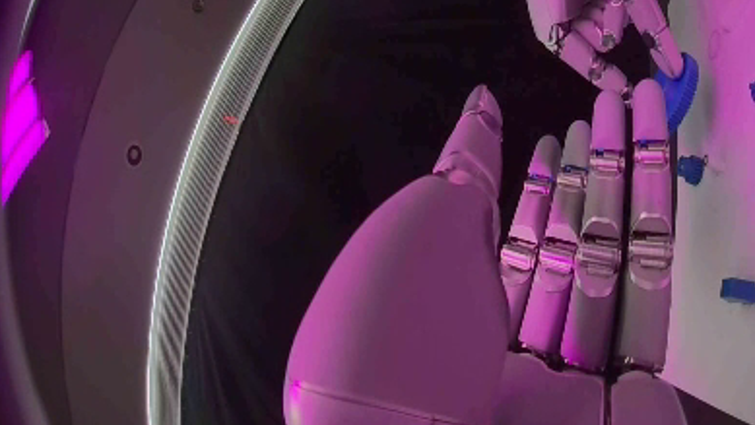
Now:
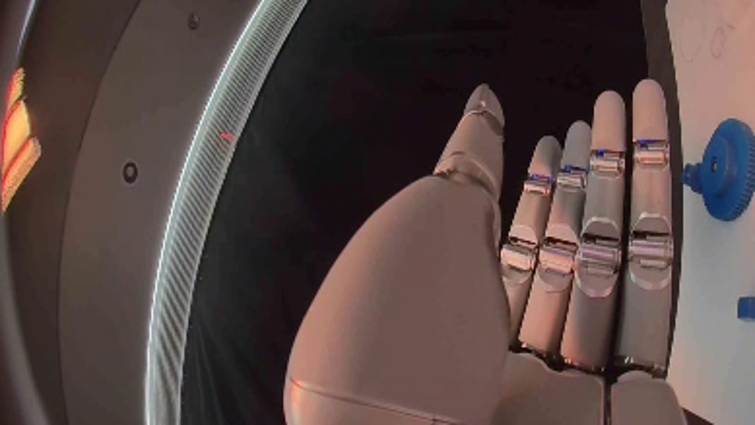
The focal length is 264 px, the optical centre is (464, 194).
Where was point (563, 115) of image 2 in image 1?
[563, 113]
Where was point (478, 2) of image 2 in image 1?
out of view
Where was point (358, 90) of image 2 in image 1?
[363, 75]
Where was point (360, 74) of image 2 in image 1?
[365, 60]
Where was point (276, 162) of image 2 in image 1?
[280, 145]
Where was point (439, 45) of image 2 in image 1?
[444, 34]
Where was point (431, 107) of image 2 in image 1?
[436, 95]
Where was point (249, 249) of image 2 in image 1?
[252, 231]
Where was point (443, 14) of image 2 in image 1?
[448, 3]
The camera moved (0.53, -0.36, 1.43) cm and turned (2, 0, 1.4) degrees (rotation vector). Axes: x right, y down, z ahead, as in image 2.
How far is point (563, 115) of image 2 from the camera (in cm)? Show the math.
Match in image 1: (563, 113)
Lens distortion: too large to triangulate
Depth ≈ 56.3 cm
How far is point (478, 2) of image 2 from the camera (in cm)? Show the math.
Match in image 1: out of view, so can't triangulate
Depth ≈ 71.4 cm
